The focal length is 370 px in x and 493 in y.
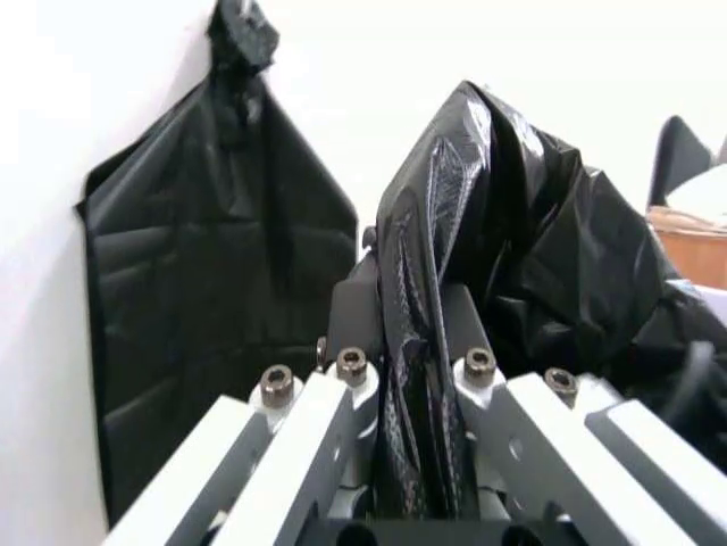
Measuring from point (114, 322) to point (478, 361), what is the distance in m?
0.34

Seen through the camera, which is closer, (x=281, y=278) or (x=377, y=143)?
(x=281, y=278)

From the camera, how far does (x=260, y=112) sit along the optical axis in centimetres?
41.8

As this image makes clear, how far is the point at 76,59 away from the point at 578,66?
1.12 m

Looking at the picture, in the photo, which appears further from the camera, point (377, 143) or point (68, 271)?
point (377, 143)

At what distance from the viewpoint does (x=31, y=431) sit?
0.34 metres

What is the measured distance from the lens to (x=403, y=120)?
23.43 inches

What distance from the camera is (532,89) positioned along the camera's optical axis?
2.805 ft

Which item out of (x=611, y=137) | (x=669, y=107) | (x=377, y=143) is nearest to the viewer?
(x=377, y=143)

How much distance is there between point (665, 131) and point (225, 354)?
1.88 meters

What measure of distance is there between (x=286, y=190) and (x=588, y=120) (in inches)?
41.22

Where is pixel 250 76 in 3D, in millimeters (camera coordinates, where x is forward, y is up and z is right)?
(394, 159, -118)

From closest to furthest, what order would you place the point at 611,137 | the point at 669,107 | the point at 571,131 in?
the point at 571,131, the point at 611,137, the point at 669,107

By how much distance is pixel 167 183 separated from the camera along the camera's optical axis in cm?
35.8

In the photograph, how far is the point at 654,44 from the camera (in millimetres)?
1314

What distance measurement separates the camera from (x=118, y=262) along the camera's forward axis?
324mm

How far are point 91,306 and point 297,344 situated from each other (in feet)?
0.72

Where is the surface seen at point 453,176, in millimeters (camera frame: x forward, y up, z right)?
(114, 23, 29)

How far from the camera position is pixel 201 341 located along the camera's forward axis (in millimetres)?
408

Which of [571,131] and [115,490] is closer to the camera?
[115,490]

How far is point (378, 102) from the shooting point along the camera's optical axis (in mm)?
557

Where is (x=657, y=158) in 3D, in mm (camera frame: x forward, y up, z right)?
(1552, 369, 1256)

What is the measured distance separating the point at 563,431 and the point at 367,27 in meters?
0.54
